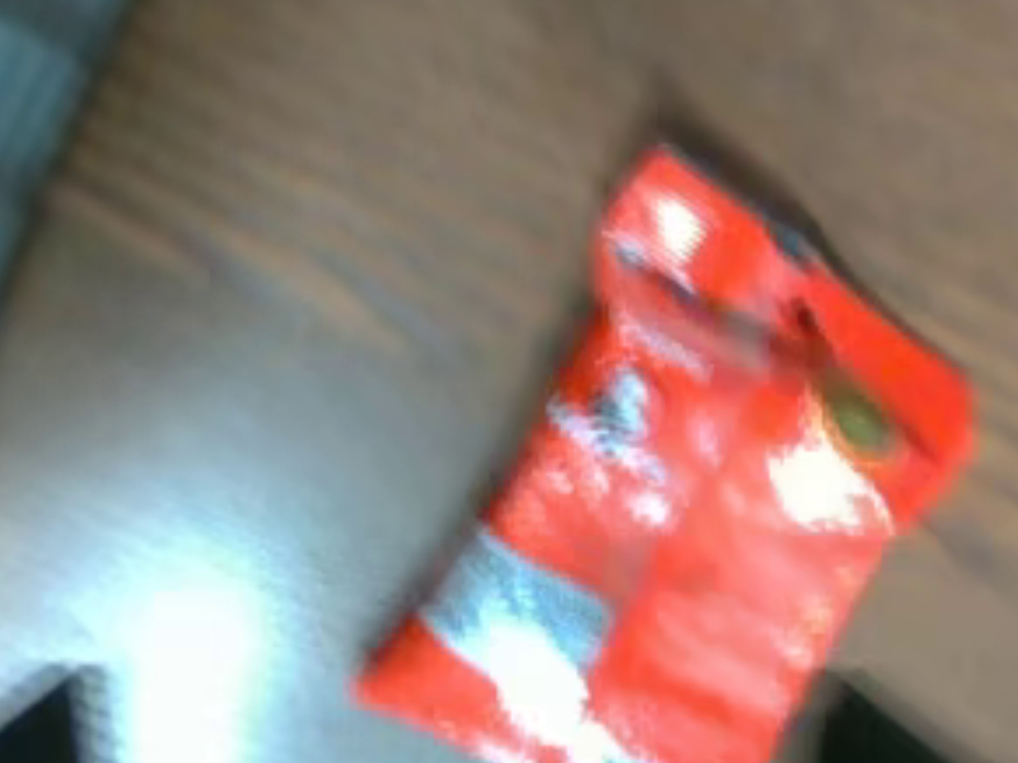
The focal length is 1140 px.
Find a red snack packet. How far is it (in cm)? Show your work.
Pixel: (750, 435)
Endpoints: (531, 436), (846, 617)
Span in the image = √((846 − 531)² + (617 − 436)²) = 363 px
Actual span ≈ 9.2 cm
Depth = focal length × actual span ÷ span in the image = 1140 × 9.2 ÷ 363 = 28.9 cm
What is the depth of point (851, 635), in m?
0.320
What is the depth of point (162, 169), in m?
0.308
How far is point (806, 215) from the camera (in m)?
0.311
